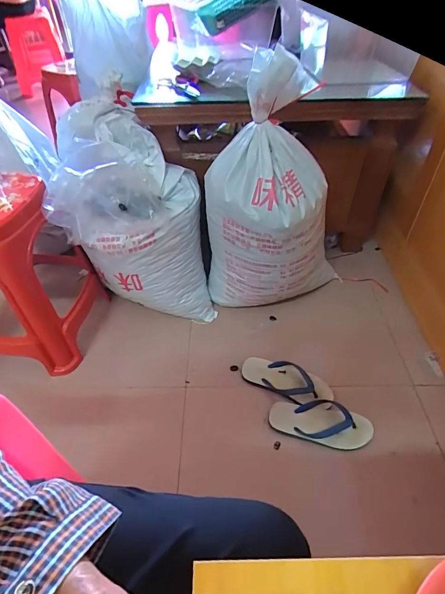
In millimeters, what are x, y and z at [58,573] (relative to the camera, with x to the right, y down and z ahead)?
(-111, 187, 240)

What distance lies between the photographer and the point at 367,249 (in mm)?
1248

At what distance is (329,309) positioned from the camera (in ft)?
3.54

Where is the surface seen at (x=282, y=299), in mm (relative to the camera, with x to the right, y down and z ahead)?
(183, 7, 1081)

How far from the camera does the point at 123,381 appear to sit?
1.10m

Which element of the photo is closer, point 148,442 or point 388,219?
point 148,442

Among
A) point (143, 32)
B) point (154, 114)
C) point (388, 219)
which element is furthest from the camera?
point (388, 219)

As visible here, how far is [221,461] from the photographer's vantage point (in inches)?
32.29

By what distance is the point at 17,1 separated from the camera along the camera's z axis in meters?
2.09

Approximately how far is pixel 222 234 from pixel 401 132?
2.022 ft

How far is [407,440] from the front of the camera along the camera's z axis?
824 millimetres

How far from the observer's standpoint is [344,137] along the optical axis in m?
1.04

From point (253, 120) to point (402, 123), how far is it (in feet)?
1.64

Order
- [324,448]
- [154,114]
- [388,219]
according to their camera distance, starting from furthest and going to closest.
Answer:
[388,219] > [154,114] > [324,448]

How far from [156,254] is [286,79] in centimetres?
48.5

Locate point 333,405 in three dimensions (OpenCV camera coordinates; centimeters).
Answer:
(26.5, 25.8, 84.5)

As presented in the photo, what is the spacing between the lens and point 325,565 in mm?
268

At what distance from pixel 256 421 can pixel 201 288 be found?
17.03 inches

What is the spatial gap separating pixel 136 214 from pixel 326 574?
780mm

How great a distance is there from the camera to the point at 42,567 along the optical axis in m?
0.24

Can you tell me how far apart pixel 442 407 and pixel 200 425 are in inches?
23.56

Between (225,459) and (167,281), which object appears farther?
(167,281)

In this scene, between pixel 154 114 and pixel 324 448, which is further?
pixel 154 114
